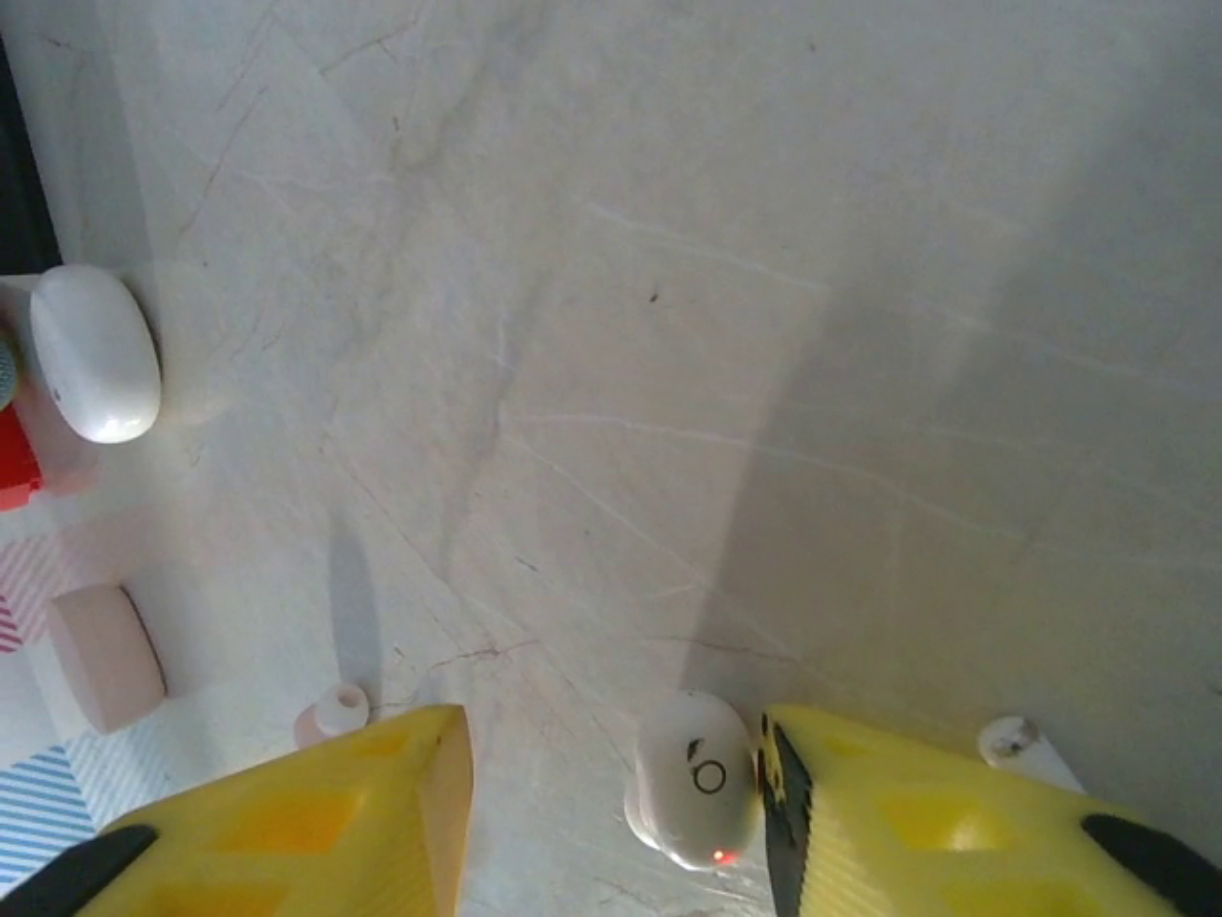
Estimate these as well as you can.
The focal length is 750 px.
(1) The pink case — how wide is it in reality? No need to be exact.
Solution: 0.03 m
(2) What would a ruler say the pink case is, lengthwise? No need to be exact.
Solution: 0.06 m
